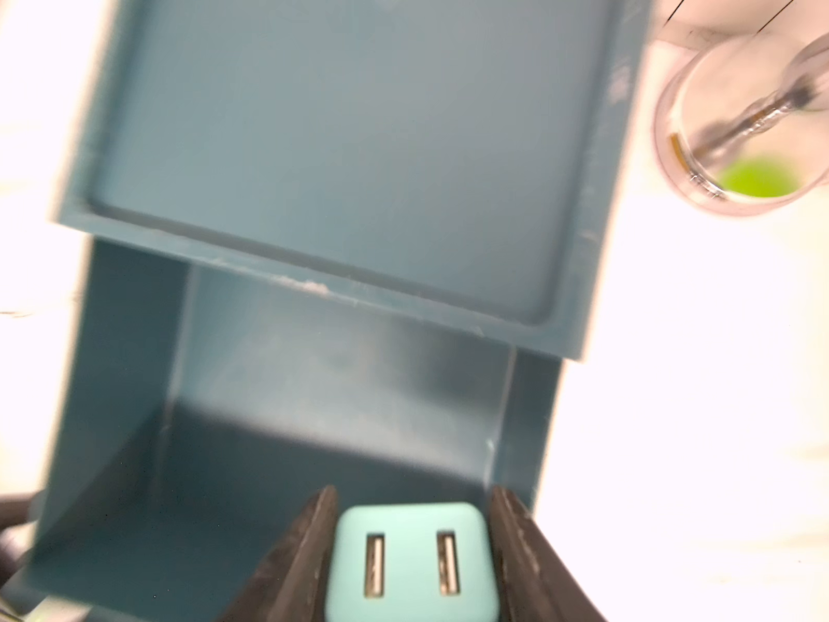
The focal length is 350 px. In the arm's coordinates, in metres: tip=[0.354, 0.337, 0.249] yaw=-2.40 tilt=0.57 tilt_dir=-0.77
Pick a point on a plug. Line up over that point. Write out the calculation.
Plug: pixel (412, 568)
Spot straight below the gripper: (415, 509)
Error right in the image ≈ 0.001 m
Error up in the image ≈ -0.002 m
Image right, in the arm's axes = (cos(yaw), sin(yaw)) = (cos(-2.40), sin(-2.40)) = (-0.737, -0.675)
Image up, in the arm's axes = (-sin(yaw), cos(yaw)) = (0.675, -0.737)
Move = error right × image right + error up × image up = 0.001 × (-0.737, -0.675) + (-0.002) × (0.675, -0.737) = (-0.002, 0.001) m
Target = tip + move = (0.354, 0.337) + (-0.002, 0.001) = (0.352, 0.338) m
Length of the move = √((-0.002)² + 0.001²) = 0.002 m
Lined up before moving (within 0.02 m)? 0.002 < 0.02, so yes
